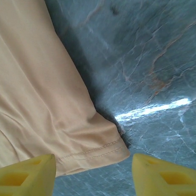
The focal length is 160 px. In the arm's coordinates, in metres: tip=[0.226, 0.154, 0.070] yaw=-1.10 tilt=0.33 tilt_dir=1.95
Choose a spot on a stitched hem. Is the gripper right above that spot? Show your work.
Stitched hem: pixel (95, 151)
Going straight down, the gripper lands at: (114, 114)
Gap right in the picture ≈ -0.014 m
Gap up in the picture ≈ -0.036 m
Picture right, in the arm's axes = (cos(yaw), sin(yaw)) = (cos(-1.10), sin(-1.10)) = (0.454, -0.891)
Picture up, in the arm's axes = (-sin(yaw), cos(yaw)) = (0.891, 0.454)
Move = gap right × picture right + gap up × picture up = -0.014 × (0.454, -0.891) + (-0.036) × (0.891, 0.454) = (-0.038, -0.004) m
Goal = tip + move = (0.226, 0.154) + (-0.038, -0.004) = (0.188, 0.150) m
Length of the move = √((-0.038)² + (-0.004)²) = 0.038 m
Lined up (within 0.02 m)? 0.038 ≥ 0.02, so no
